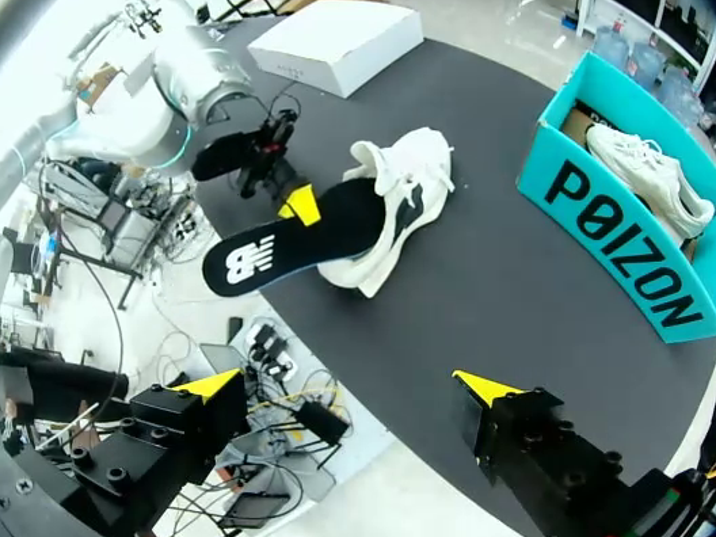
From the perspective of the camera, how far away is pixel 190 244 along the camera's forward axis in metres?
1.592

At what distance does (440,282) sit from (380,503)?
1.152 m

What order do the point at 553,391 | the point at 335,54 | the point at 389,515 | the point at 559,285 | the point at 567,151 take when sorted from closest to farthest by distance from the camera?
the point at 567,151
the point at 553,391
the point at 559,285
the point at 335,54
the point at 389,515

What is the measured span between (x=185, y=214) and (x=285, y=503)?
1732 millimetres

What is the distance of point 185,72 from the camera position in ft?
0.821

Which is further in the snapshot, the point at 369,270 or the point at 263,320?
the point at 263,320

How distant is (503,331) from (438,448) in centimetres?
18.7

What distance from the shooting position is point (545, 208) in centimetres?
36.6

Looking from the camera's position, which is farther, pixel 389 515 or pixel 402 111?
pixel 389 515

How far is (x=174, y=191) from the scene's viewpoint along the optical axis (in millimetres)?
1665

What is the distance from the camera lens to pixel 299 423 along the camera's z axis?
3.305 feet

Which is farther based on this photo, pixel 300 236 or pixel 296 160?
pixel 296 160

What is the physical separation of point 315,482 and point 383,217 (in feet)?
3.190

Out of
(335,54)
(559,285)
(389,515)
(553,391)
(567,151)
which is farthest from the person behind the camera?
(389,515)

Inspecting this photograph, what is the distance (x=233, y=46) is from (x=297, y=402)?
1480 millimetres

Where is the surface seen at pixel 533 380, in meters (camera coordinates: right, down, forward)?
(0.246, 0.153, 0.323)

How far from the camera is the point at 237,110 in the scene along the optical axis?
0.265 m

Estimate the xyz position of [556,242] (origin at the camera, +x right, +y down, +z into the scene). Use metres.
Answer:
(0.303, -0.042, 0.361)

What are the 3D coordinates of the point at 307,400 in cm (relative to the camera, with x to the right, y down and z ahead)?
(-19.8, 52.1, 103.6)

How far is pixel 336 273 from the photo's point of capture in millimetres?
349

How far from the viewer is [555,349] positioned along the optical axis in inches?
12.79

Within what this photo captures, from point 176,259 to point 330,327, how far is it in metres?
1.640

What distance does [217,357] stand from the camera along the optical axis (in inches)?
40.76
